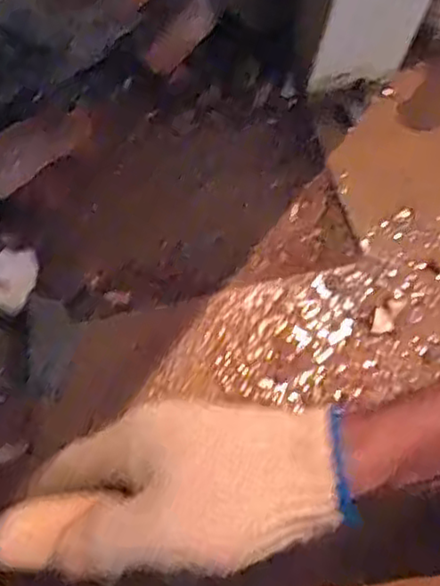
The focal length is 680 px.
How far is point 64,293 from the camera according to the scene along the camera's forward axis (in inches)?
19.98

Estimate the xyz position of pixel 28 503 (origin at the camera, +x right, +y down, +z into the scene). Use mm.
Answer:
(-102, 108, 388)

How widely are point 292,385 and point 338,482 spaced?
16.5 cm

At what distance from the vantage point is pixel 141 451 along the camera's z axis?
36.2 centimetres

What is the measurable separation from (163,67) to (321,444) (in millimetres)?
355

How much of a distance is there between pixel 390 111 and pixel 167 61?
7.90 inches

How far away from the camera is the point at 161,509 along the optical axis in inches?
13.52

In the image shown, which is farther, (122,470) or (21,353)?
(21,353)

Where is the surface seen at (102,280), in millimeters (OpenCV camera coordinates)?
(-89, -11, 523)

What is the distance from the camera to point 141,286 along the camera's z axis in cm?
53.0

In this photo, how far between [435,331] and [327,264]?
93 mm

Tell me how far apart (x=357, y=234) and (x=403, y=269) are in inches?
1.72

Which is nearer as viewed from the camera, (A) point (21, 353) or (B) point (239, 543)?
(B) point (239, 543)

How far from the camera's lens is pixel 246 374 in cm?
50.3

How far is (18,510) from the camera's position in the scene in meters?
0.390

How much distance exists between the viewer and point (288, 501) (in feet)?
1.118

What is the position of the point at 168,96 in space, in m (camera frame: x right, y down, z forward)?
(-0.045, -0.172, 0.577)

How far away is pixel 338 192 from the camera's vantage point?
1.833ft

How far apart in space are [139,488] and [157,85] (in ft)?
1.144

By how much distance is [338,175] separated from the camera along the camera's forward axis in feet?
1.843

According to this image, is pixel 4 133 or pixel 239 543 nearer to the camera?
pixel 239 543
